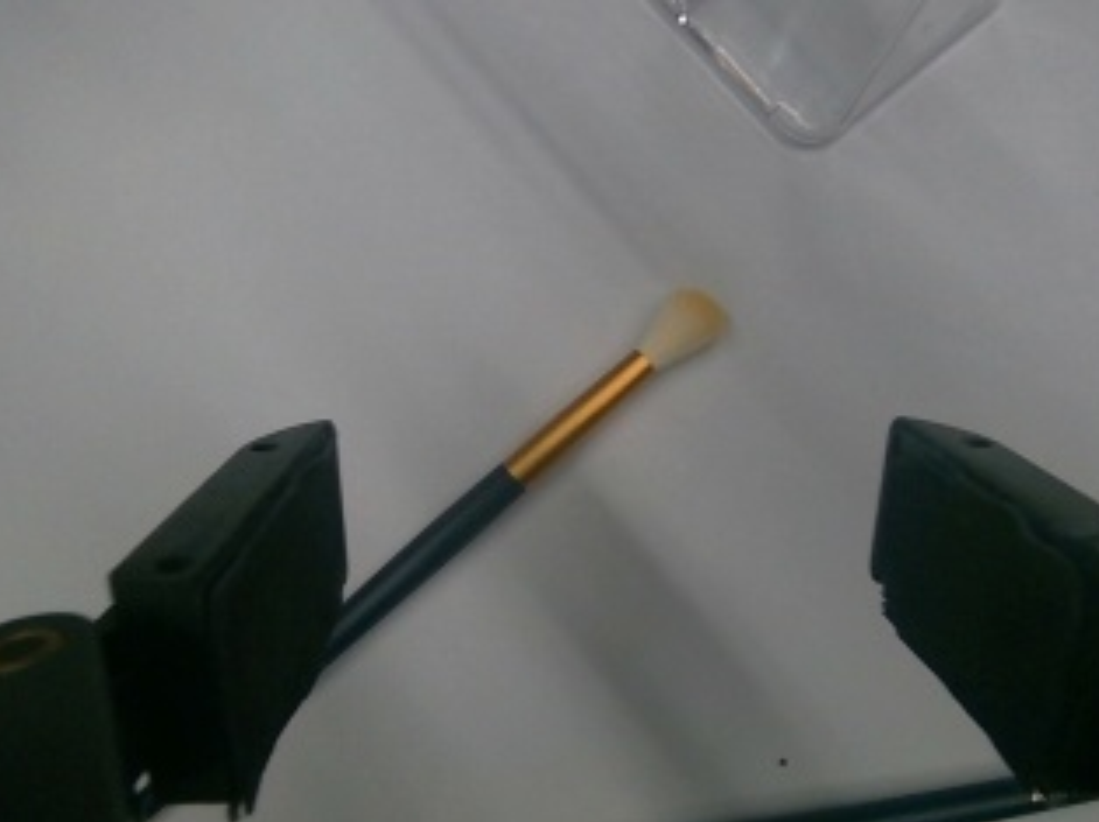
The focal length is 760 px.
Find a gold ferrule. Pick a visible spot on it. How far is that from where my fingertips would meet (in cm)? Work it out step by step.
Where the fingertips would meet: pixel (604, 463), depth ~ 11.2 cm
Gold ferrule: pixel (621, 379), depth ~ 15.6 cm
Ahead = object depth - fingertip depth = 15.6 - 11.2 = 4.4 cm
Right of the fingertips ~ 0.7 cm
Down from the fingertips ~ -1.5 cm
Straight-line distance = sqrt(ahead**2 + right**2 + down**2) = sqrt(4.4**2 + 0.7**2 + (-1.5)**2) = 4.7 cm
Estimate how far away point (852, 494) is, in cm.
15.5
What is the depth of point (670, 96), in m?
0.167
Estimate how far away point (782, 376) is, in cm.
15.9
